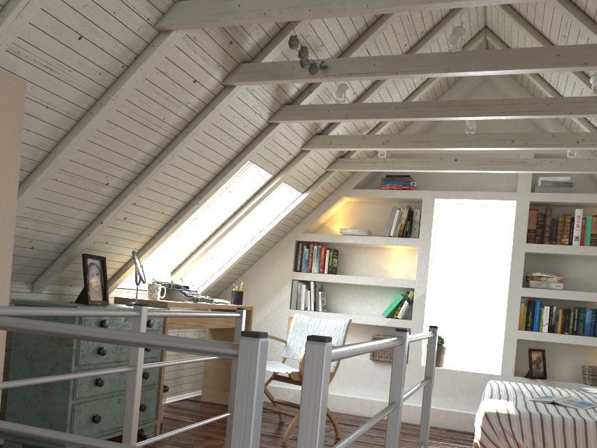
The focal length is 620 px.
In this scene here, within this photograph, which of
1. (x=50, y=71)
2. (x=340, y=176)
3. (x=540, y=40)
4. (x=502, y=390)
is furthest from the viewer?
(x=340, y=176)

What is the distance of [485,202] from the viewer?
496 cm

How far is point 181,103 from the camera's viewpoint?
295 centimetres

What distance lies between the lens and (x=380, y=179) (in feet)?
17.5

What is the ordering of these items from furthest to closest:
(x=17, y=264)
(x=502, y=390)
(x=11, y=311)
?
(x=502, y=390), (x=17, y=264), (x=11, y=311)

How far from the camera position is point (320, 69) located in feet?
9.25

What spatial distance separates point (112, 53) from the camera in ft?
7.98

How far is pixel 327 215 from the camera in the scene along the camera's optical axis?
5.34 metres

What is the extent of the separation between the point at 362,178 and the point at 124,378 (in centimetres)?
276

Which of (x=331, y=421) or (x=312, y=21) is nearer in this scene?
(x=312, y=21)

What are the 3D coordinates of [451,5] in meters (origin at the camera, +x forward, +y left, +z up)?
(2.13, -0.50, 0.70)

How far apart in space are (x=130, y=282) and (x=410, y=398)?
234cm

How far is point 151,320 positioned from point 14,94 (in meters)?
1.55

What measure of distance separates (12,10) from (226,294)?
367cm

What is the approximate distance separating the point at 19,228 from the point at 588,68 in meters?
2.53

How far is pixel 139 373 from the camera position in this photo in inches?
72.4

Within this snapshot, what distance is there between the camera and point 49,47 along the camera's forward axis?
2215 millimetres

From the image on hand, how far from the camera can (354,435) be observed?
1117 millimetres

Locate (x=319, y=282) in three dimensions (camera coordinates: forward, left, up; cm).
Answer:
(530, -18, -51)

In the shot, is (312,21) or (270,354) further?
(270,354)

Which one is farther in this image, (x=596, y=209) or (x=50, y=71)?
(x=596, y=209)

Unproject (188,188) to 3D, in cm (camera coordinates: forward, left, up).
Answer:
(360, 63, 20)

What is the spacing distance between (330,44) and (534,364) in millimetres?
2758
